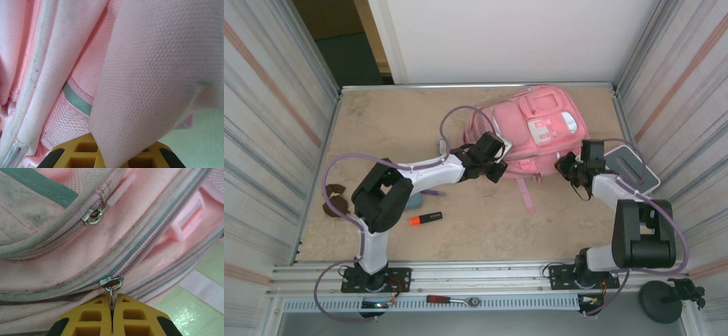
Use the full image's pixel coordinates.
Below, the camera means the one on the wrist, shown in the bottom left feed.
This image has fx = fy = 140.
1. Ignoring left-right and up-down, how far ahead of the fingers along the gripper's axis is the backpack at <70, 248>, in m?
Along where the gripper points, the separation between its tips and the backpack at <70, 248> is 0.005 metres.
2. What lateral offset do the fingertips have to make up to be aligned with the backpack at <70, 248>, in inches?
To line the gripper up with the backpack at <70, 248>, it needs to move 1.0 inches left.
